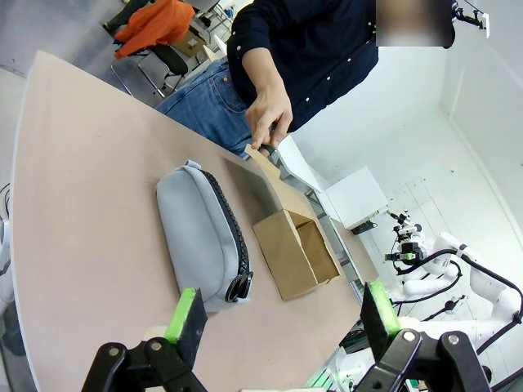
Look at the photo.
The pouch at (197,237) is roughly 10.0 centimeters across.
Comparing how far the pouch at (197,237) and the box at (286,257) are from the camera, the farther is the box.
